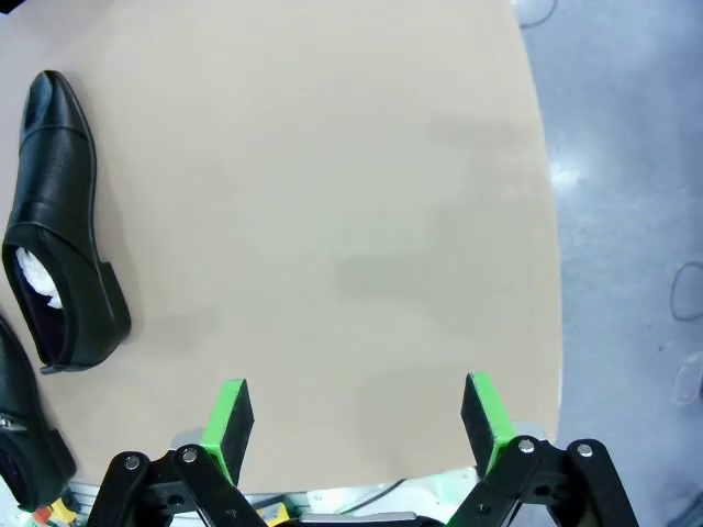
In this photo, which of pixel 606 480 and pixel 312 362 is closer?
pixel 606 480

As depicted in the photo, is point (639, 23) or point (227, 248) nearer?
point (227, 248)

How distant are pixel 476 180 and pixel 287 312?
0.18 m

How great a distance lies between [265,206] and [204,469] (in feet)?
0.80

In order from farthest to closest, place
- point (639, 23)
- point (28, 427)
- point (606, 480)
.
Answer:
point (639, 23), point (28, 427), point (606, 480)

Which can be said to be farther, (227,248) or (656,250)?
(656,250)

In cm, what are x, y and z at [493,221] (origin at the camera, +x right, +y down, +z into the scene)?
(11.3, -4.0, 30.3)

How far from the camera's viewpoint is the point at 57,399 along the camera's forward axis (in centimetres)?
35.7

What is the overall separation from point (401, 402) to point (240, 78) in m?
0.30

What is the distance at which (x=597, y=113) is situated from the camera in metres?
1.10

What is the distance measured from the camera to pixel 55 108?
256 millimetres

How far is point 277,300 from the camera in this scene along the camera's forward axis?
322mm

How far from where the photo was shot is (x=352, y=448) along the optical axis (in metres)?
0.35

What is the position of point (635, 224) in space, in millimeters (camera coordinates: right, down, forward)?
(1017, -169, 1172)

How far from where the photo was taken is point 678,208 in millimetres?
1150

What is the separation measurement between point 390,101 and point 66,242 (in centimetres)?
27.2

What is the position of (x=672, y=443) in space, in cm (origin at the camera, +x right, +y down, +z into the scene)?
(159.2, 85.0, 137.5)

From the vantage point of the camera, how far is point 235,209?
306mm

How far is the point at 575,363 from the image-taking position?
1.28m

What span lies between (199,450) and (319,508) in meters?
0.52

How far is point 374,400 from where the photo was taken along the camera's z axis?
33.9cm

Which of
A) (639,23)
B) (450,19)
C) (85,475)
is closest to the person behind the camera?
(450,19)

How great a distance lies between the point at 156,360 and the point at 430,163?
298mm
